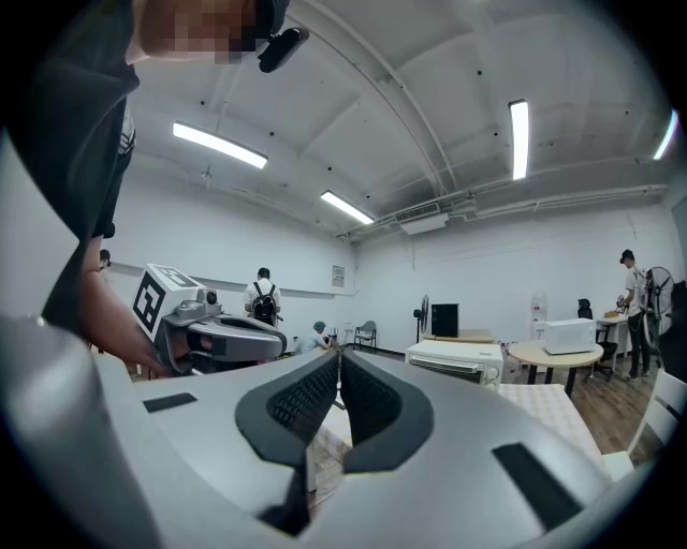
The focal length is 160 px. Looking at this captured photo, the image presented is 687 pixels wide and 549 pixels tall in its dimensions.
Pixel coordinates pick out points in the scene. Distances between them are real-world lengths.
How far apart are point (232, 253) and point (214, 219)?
2.363 feet

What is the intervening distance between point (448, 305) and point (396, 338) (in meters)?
1.822

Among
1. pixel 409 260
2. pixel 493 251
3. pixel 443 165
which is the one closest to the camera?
pixel 443 165

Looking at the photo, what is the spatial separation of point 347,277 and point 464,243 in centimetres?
305.1

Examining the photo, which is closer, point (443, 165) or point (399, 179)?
point (443, 165)

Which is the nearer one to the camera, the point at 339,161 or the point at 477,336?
the point at 477,336

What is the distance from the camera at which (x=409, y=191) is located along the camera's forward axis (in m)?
2.987

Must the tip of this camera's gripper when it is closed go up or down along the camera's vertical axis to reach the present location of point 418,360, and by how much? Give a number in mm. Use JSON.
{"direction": "down", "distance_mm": 345}

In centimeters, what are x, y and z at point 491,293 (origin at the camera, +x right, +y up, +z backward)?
(273.1, -37.7, -242.7)

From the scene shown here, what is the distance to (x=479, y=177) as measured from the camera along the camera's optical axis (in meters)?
2.330

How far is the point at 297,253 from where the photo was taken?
11.713ft

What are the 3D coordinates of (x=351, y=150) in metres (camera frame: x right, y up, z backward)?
(0.087, 1.876, -2.120)

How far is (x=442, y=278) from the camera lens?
3.139m

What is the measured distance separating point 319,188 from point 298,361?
3371mm

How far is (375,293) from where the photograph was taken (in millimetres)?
4213

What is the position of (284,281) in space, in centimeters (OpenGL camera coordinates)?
(-129.1, -17.5, -330.1)

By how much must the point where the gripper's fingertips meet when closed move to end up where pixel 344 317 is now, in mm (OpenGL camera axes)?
(-43, -1185, -4265)

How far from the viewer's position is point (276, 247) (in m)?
3.219

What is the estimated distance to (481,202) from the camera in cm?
239.7

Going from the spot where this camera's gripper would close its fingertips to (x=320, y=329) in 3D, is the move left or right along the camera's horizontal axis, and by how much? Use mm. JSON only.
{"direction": "left", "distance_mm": 457}

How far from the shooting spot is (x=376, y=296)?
418.0cm

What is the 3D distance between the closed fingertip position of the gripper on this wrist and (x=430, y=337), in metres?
2.558

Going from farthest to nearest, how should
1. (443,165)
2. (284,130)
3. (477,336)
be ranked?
(443,165)
(477,336)
(284,130)

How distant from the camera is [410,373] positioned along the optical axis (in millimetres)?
69

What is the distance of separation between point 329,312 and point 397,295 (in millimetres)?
1772

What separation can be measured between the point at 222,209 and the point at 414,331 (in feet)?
15.227

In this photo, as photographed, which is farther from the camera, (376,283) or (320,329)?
(376,283)
